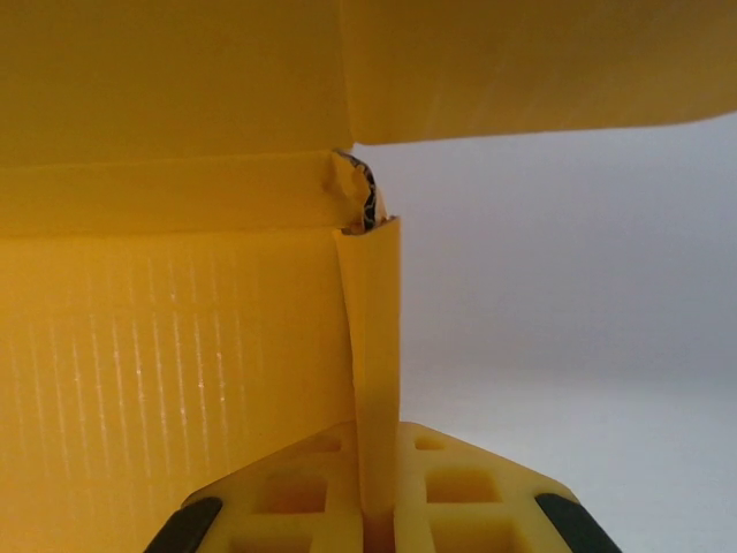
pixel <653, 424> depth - 6.7 in
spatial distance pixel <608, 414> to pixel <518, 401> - 1.4 in
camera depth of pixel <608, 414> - 6.7 in
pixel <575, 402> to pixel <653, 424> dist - 1.2 in
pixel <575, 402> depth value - 6.8 in
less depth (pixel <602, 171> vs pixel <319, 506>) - pixel <319, 506>
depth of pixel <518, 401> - 6.8 in
